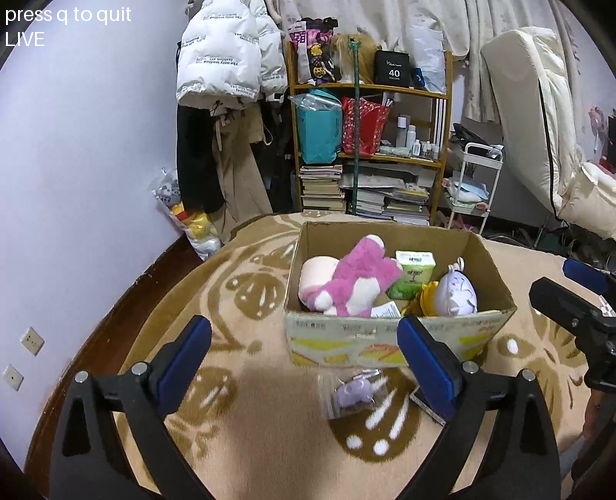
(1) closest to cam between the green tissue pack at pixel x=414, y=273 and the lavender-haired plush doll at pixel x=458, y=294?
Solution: lavender-haired plush doll
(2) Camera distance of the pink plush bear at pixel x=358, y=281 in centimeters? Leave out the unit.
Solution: 22.5
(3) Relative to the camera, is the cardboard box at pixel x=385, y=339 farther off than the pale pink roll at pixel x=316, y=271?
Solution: no
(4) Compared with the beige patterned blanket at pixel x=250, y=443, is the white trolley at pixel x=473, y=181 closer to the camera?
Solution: no
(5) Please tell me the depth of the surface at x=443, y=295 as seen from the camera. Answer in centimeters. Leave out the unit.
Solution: 21.0
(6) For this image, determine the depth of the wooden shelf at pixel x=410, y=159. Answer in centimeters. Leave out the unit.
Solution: 92.2
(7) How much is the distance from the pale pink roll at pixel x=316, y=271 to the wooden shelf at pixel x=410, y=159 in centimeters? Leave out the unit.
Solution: 90.3
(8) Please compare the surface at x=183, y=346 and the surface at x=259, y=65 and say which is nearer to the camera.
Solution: surface at x=183, y=346
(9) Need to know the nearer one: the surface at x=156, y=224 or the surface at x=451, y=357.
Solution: surface at x=451, y=357
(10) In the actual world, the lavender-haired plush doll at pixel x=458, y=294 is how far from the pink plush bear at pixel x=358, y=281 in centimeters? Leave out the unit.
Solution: 10.5
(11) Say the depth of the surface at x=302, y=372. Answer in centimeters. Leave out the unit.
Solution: 25.4
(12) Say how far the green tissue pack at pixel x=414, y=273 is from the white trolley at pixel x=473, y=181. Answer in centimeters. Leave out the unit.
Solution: 96.9
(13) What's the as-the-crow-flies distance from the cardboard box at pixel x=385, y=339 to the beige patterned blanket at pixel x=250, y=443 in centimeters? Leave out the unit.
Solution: 18.0
